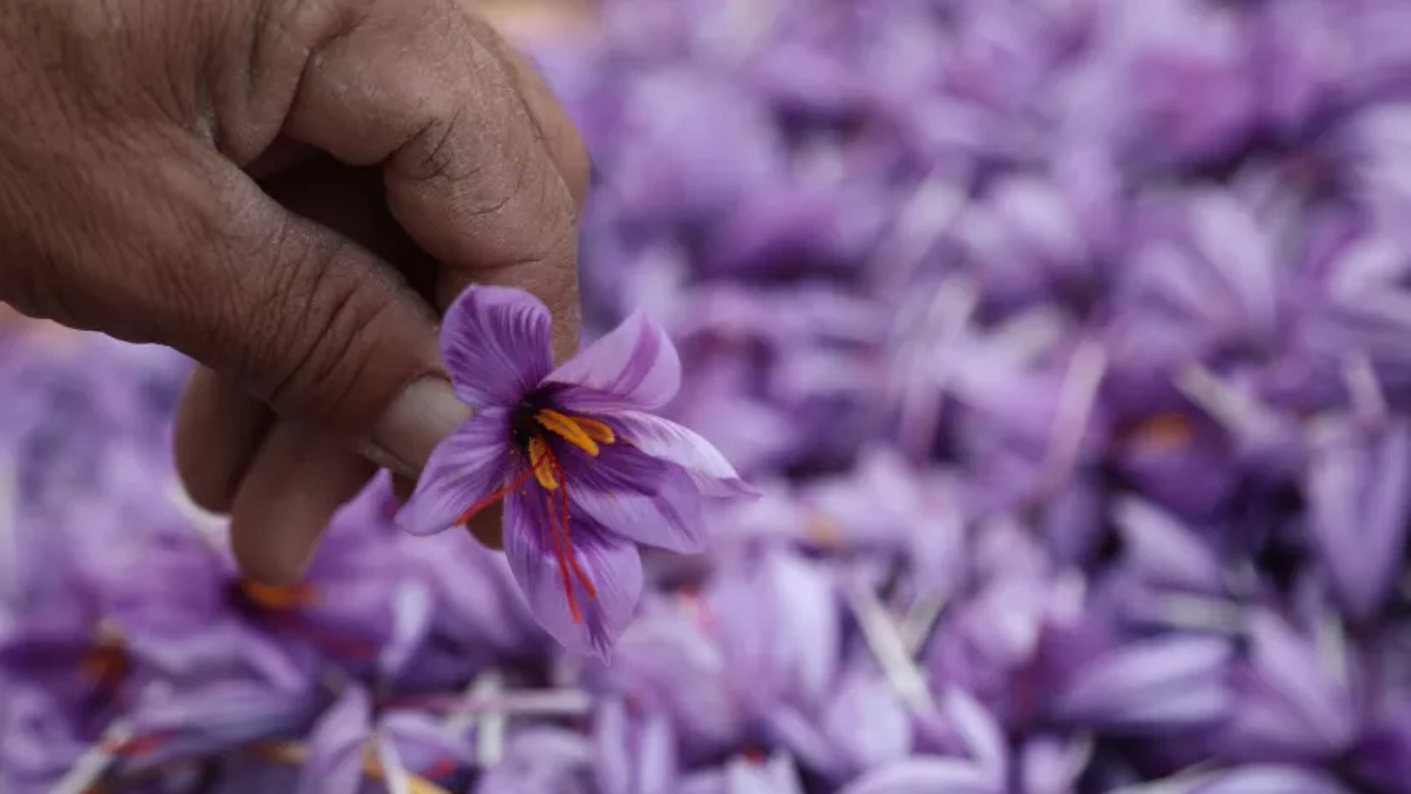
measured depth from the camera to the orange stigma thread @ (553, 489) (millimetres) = 292
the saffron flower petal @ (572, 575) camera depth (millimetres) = 292
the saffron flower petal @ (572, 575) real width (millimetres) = 16
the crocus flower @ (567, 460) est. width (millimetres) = 50
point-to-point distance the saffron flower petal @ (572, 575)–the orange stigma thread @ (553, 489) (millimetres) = 12
